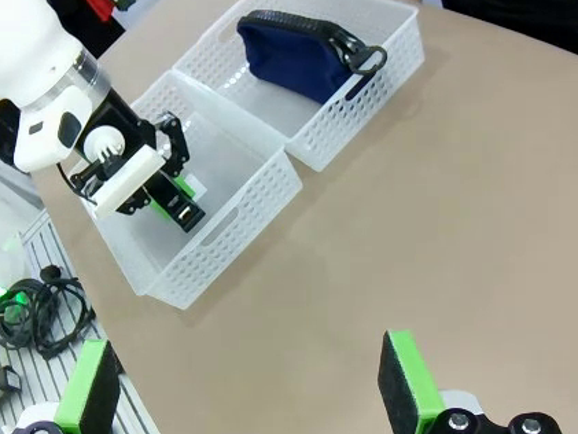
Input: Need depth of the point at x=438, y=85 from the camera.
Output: 53.7 cm.
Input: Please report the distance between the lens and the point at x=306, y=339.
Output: 45.7 cm.
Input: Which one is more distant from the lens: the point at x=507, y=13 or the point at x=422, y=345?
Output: The point at x=507, y=13.
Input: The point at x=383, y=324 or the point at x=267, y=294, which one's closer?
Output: The point at x=383, y=324.
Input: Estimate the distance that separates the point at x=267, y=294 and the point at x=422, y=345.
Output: 16.9 cm.
